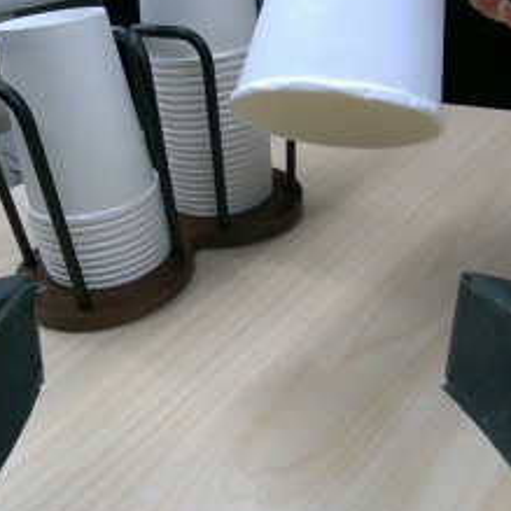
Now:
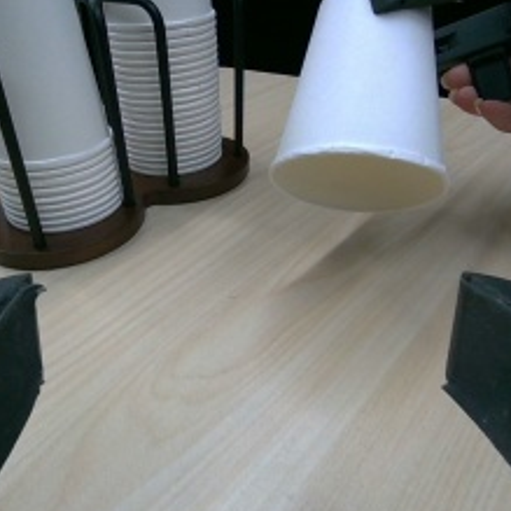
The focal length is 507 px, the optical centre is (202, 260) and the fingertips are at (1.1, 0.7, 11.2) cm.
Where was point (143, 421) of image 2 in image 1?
out of view
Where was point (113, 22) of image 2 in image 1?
[156, 57]
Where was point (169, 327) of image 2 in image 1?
[233, 405]
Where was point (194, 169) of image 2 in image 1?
[245, 208]
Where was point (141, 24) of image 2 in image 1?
[186, 58]
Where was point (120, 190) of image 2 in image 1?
[167, 238]
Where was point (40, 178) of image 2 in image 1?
[83, 234]
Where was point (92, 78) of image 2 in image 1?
[135, 121]
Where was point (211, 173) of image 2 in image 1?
[263, 212]
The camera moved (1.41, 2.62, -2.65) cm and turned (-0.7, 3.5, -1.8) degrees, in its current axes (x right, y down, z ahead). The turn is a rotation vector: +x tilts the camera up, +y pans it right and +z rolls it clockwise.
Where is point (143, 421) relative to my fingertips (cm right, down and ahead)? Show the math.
Same point in image 1: out of view, so can't triangulate
Estimated depth: about 19.5 cm
Right of the camera = (x - centre x) * depth / focal length = (143 - 202) * 19.5 / 507 = -2.3 cm
Down from the camera = (y - centre y) * depth / focal length = (421 - 260) * 19.5 / 507 = 6.2 cm
From the fingertips = (right, down, depth) - fingertips = (-2.3, 6.2, 19.5) - (1.1, 0.7, 11.2) = (-3.4, 5.5, 8.3) cm
Would closing now pinch that exact spot? no
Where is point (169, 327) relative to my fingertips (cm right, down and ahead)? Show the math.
Same point in image 1: (233, 405)
Lens distortion: small
With the camera's turn undone = (233, 405) rotated by (0.7, -3.5, 1.8) degrees = (197, 399)
Disparity in y = 399 - 327 = 72 px
Pixels from centre = 399 - 260 = 139 px
Depth = (focal length * move down - pixels from centre * move ahead) / disparity = (507 * 2.62 - 139 * (-2.65)) / 72 = (1328.34 - (-368.35)) / 72 = 1696.69 / 72 = 23.6 cm
Right of the camera = (x - centre x) * depth / focal length = (169 - 202) * 23.6 / 507 = -1.5 cm
Down from the camera = (y - centre y) * depth / focal length = (327 - 260) * 23.6 / 507 = 3.1 cm
From the fingertips = (right, down, depth) - fingertips = (-1.5, 3.1, 23.6) - (1.1, 0.7, 11.2) = (-2.6, 2.4, 12.4) cm
Would closing now pinch that exact spot? no
